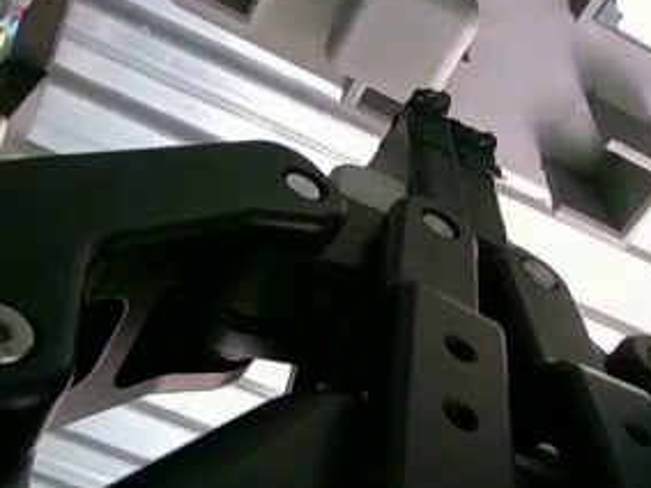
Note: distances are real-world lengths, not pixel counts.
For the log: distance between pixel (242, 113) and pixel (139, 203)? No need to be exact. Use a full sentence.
The segment joining pixel (242, 113) and pixel (139, 203) has a length of 29 cm.

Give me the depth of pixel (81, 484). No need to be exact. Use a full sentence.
From where the picture was taken, pixel (81, 484) is about 52 cm away.

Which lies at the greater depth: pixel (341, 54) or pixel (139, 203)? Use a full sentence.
Of pixel (341, 54) and pixel (139, 203), the camera is farther from pixel (341, 54).

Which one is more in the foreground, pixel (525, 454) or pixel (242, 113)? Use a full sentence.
When pixel (525, 454) and pixel (242, 113) are compared by distance to the camera, the closer is pixel (525, 454).

